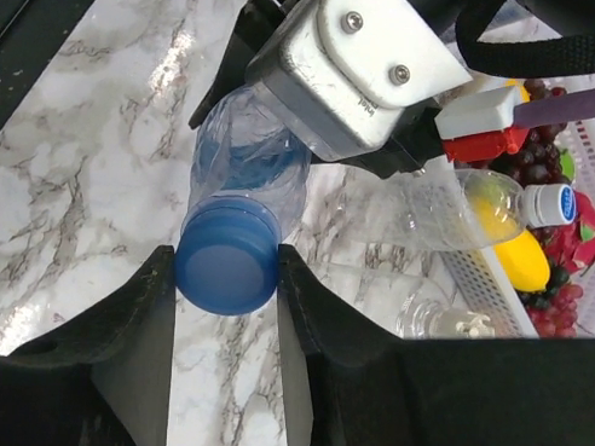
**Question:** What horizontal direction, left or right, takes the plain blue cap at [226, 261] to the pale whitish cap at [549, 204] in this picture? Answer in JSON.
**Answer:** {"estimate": "right"}

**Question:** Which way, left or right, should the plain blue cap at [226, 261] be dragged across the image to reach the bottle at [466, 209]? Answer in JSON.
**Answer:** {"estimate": "right"}

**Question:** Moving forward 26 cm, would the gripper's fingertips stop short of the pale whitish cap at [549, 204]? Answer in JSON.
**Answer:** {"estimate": false}

